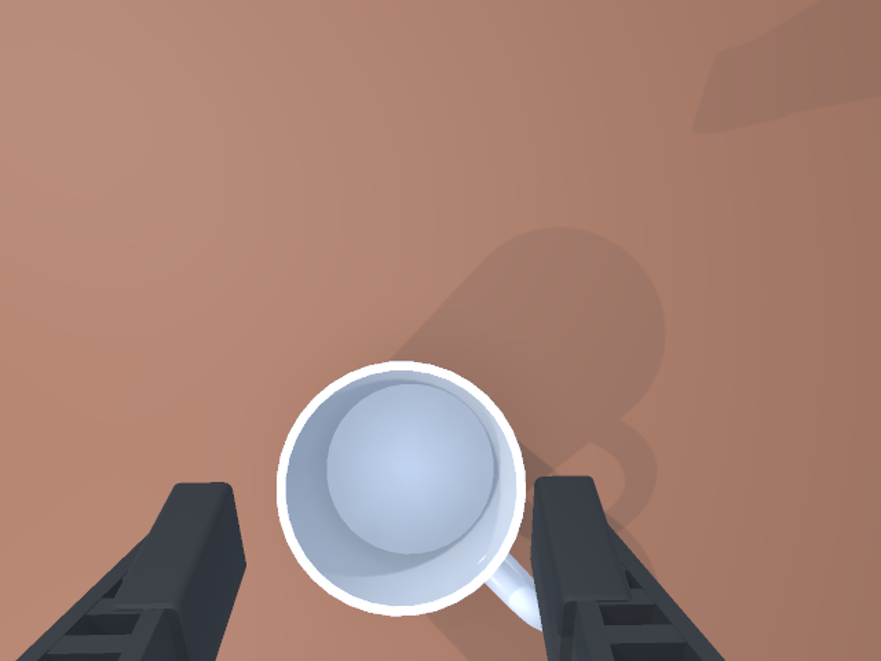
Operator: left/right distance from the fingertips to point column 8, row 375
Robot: Looks like 18.9 centimetres left.
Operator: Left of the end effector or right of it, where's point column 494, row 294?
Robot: From what I can see, right.
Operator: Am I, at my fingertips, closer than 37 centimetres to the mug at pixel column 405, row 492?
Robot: yep
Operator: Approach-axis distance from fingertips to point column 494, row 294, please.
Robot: 20.5 centimetres or so.
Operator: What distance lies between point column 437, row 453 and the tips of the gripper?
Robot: Approximately 19.0 centimetres.
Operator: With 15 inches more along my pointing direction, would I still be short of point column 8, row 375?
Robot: nope
